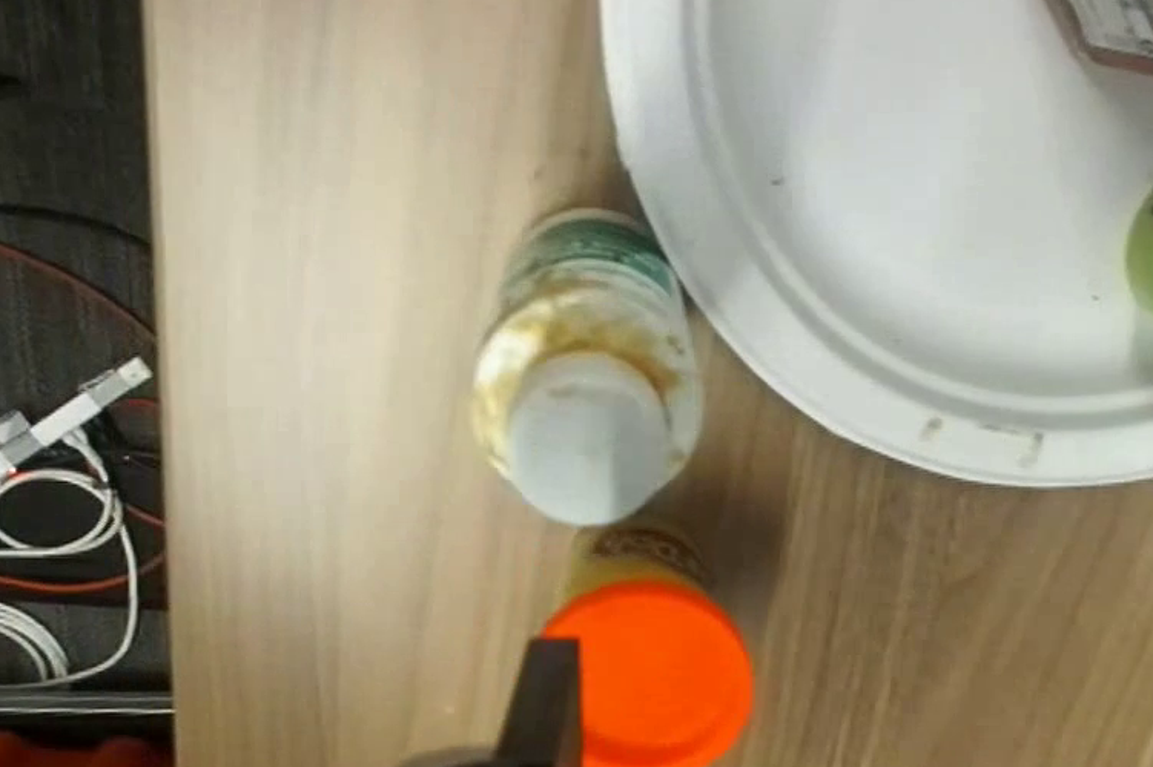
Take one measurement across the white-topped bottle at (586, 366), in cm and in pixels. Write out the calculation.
Physical size ~ 3.9 cm
Opposite edges: (488, 334), (700, 403)
Size in the image = sqrt((700 - 488)**2 + (403 - 334)**2) = 223 px
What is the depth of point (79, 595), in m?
1.48
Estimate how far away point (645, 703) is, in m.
0.26
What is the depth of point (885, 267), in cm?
26.6
